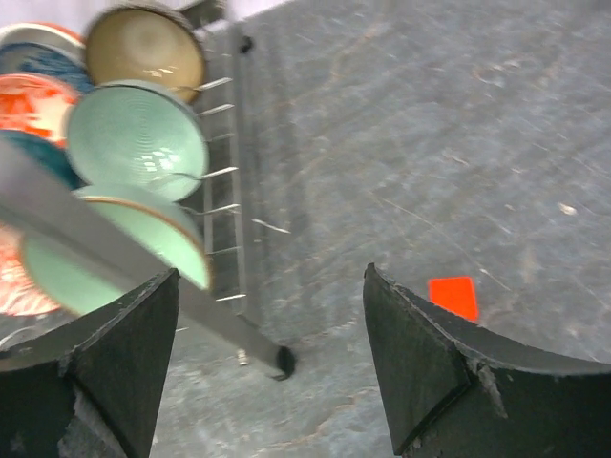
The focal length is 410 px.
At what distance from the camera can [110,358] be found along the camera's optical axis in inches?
3.28

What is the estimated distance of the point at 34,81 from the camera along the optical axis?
1.183 feet

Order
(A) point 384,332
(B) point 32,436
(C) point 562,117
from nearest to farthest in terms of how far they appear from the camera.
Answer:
(B) point 32,436, (A) point 384,332, (C) point 562,117

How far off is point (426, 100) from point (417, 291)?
180 mm

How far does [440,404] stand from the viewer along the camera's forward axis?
0.082 meters

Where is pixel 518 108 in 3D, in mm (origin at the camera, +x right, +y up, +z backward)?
(171, 97, -344)

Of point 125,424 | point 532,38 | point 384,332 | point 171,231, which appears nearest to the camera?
point 125,424

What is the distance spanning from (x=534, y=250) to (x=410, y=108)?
163 millimetres

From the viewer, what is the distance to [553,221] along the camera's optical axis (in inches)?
11.42

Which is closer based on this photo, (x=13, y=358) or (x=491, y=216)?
(x=13, y=358)

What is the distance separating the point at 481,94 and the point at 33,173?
1.141ft

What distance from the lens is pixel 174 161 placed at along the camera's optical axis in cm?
34.0

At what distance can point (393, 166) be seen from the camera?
1.147 ft

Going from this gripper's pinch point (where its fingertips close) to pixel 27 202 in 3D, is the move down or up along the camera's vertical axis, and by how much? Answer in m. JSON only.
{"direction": "up", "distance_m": 0.025}

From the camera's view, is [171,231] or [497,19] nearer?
[171,231]

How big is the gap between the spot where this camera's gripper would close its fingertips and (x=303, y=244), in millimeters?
188

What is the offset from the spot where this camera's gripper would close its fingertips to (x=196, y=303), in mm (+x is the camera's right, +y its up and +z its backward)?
(-39, -19, -45)

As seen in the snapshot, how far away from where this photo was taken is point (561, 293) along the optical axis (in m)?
0.267

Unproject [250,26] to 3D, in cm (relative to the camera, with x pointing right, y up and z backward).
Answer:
(-7.0, 25.8, -51.9)

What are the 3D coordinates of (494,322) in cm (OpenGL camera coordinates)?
(11.9, -5.9, -26.9)

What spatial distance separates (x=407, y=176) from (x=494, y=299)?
0.384ft

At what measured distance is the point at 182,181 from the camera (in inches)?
13.56

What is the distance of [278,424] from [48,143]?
0.950 ft

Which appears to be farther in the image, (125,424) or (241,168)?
(241,168)

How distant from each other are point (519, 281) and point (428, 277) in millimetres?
56

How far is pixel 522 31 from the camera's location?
1.256 feet

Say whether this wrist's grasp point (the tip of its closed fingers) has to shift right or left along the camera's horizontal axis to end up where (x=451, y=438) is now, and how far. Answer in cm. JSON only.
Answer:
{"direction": "right", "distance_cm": 4.0}
